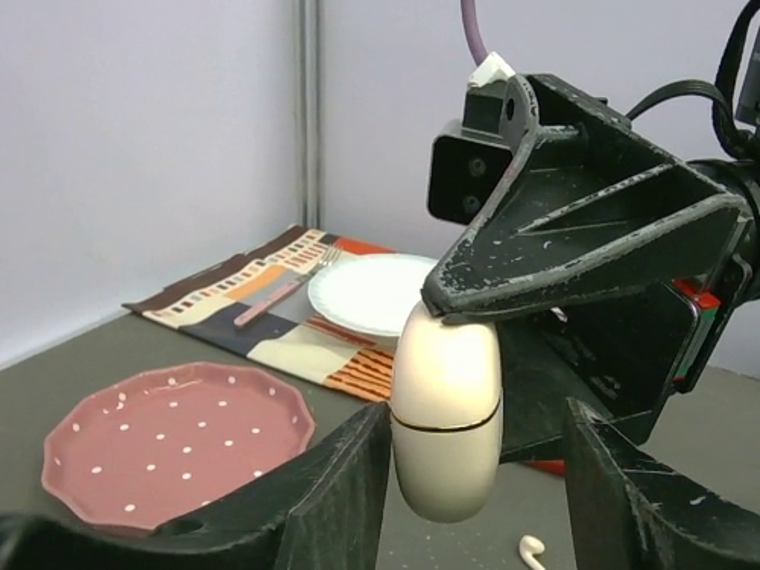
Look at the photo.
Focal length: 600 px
Query: Relative to the hand, does the pink plate at (166,441) fall on the left or right?
A. left
B. right
Result: A
Query: Compute the distance along the gripper's forward axis from the finger tips to the pink plate at (166,441).
A. 16 cm
B. 44 cm
C. 27 cm
Result: A
